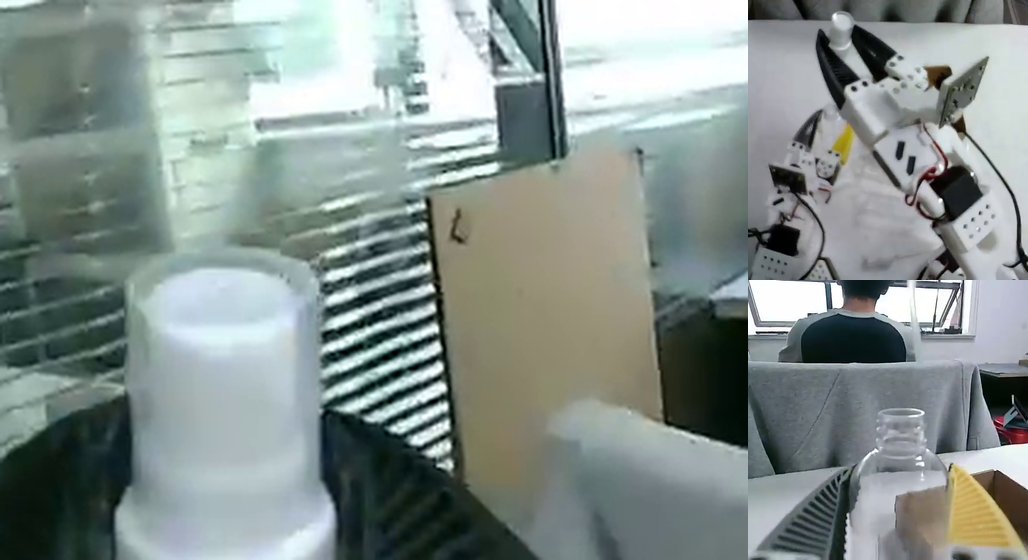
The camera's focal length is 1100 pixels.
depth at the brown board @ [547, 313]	1.267 metres
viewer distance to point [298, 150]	0.983 metres
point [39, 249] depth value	0.781 metres
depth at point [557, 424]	0.562 metres
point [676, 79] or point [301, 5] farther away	point [676, 79]
